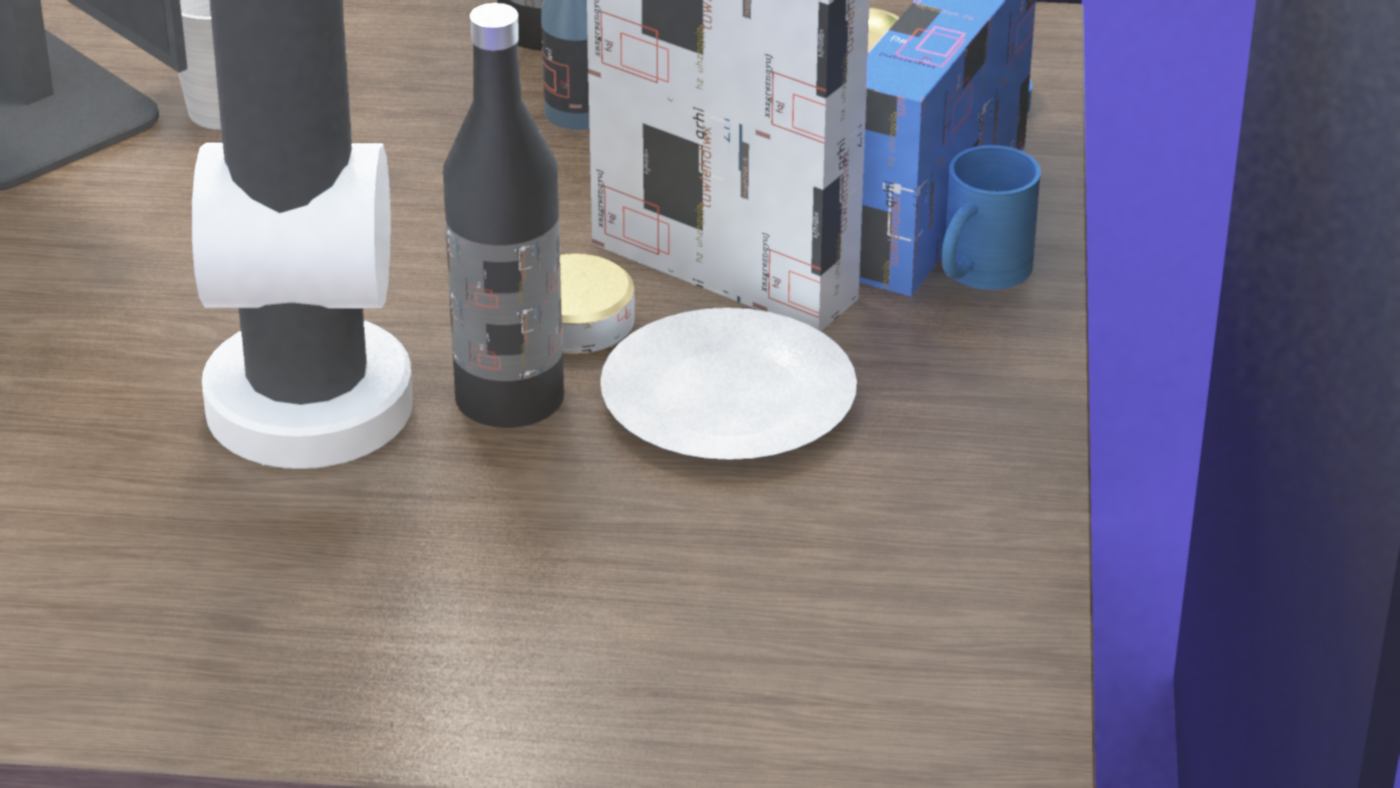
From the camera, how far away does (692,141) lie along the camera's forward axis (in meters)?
2.22

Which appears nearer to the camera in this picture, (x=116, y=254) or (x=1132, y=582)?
(x=116, y=254)

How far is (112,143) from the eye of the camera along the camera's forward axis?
2.44 meters

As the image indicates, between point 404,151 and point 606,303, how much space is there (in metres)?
0.31

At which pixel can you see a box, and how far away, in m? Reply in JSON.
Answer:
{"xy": [933, 116], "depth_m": 2.215}

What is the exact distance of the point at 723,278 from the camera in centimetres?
227.0

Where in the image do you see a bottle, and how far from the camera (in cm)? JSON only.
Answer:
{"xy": [503, 243], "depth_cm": 206.1}

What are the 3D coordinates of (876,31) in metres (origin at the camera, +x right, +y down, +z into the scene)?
(0.145, -0.298, 2.583)

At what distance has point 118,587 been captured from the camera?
6.605 ft

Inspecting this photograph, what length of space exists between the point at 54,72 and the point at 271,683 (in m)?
0.77

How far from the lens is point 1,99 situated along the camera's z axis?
8.139 feet

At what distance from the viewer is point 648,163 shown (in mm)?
2256

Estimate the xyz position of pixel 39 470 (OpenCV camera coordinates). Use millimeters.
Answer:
(-444, 51, 2112)

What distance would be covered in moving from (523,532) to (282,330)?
0.687 feet

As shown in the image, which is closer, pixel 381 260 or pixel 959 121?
pixel 381 260

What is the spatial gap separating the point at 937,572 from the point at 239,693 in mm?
452

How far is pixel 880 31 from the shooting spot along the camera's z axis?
2.58m

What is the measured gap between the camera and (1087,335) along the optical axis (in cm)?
224.3

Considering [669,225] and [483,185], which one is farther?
[669,225]
